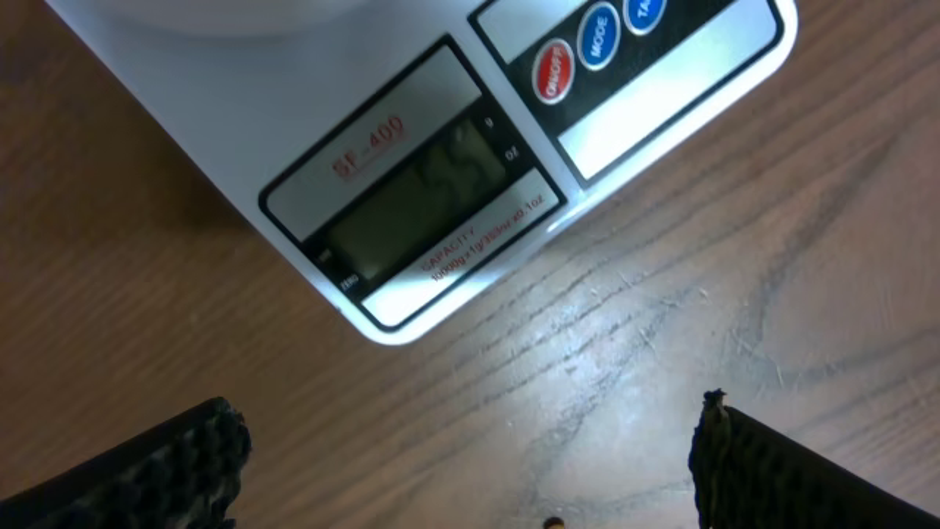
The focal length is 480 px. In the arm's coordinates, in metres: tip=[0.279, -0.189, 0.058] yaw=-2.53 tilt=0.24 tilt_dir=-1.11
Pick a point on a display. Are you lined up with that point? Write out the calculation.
Display: pixel (448, 181)
Spot straight below the gripper: (462, 318)
Gap right in the image ≈ -0.005 m
Gap up in the image ≈ 0.047 m
Image right, in the arm's axes = (cos(yaw), sin(yaw)) = (cos(-2.53), sin(-2.53)) = (-0.819, -0.574)
Image up, in the arm's axes = (-sin(yaw), cos(yaw)) = (0.574, -0.819)
Move = gap right × image right + gap up × image up = -0.005 × (-0.819, -0.574) + 0.047 × (0.574, -0.819) = (0.031, -0.036) m
New position = tip + move = (0.279, -0.189) + (0.031, -0.036) = (0.310, -0.225) m
Distance to move = √(0.031² + (-0.036)²) = 0.048 m
Lined up (within 0.02 m)? 0.048 ≥ 0.02, so no
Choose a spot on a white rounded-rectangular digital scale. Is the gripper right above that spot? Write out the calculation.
White rounded-rectangular digital scale: pixel (416, 132)
Spot straight below the gripper: (462, 318)
Gap right in the image ≈ -0.013 m
Gap up in the image ≈ 0.060 m
Image right, in the arm's axes = (cos(yaw), sin(yaw)) = (cos(-2.53), sin(-2.53)) = (-0.819, -0.574)
Image up, in the arm's axes = (-sin(yaw), cos(yaw)) = (0.574, -0.819)
Move = gap right × image right + gap up × image up = -0.013 × (-0.819, -0.574) + 0.060 × (0.574, -0.819) = (0.045, -0.042) m
New position = tip + move = (0.279, -0.189) + (0.045, -0.042) = (0.324, -0.231) m
Distance to move = √(0.045² + (-0.042)²) = 0.062 m
Lined up (within 0.02 m)? 0.062 ≥ 0.02, so no
